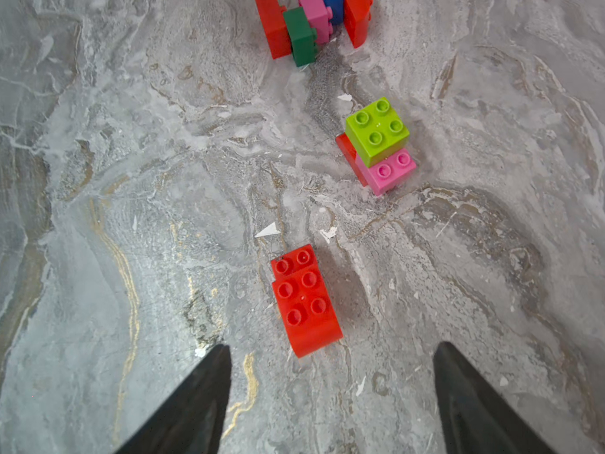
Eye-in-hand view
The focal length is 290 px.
Horizontal alignment with the loose red brick at (x=305, y=298) requires moving which way, left or right? Answer: Left
From the camera, how far is the loose red brick at (x=305, y=298), in cm? No need to be exact. Don't use digits. Answer: Nineteen centimetres
